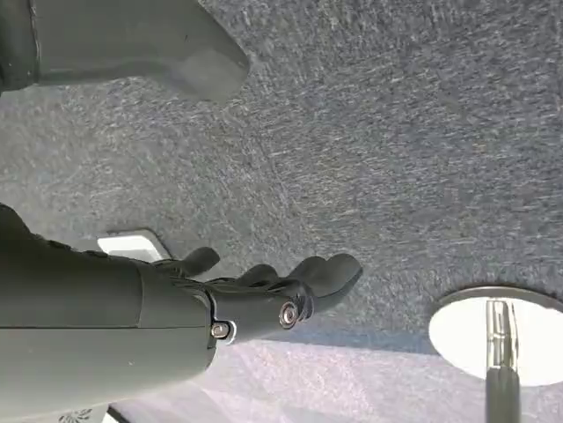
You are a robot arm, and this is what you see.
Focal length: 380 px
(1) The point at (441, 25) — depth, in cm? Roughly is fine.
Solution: ~56 cm
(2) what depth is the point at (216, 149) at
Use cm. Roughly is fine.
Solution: ~85 cm
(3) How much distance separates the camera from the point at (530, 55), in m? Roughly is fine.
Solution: ~0.56 m
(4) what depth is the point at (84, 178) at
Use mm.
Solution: ~1078 mm
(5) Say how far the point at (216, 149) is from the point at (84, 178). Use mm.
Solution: ~494 mm
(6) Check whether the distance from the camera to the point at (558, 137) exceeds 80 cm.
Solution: no
